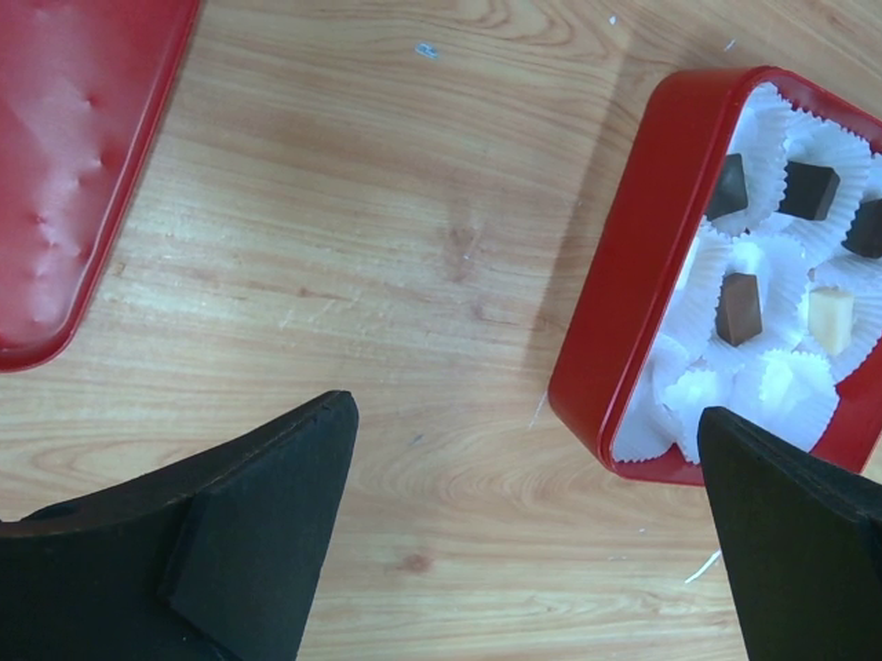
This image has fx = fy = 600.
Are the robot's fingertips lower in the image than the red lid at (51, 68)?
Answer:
Yes
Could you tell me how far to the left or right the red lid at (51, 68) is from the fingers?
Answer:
153 mm left
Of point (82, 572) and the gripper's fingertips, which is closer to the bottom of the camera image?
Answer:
Point (82, 572)
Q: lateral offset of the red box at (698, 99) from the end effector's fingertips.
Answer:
68 mm right
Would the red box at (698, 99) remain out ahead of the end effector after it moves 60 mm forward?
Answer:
Yes
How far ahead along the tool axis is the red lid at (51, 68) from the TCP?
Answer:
102 mm
